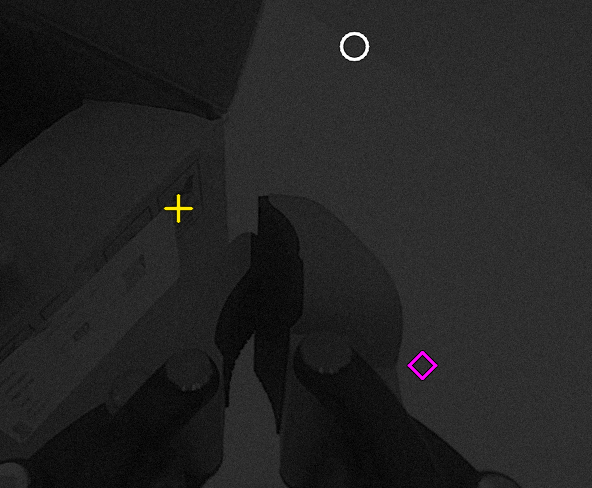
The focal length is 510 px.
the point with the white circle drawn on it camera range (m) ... 0.567
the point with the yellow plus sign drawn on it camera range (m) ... 0.275
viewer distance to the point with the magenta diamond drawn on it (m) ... 0.379
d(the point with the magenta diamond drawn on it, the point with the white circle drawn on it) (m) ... 0.364
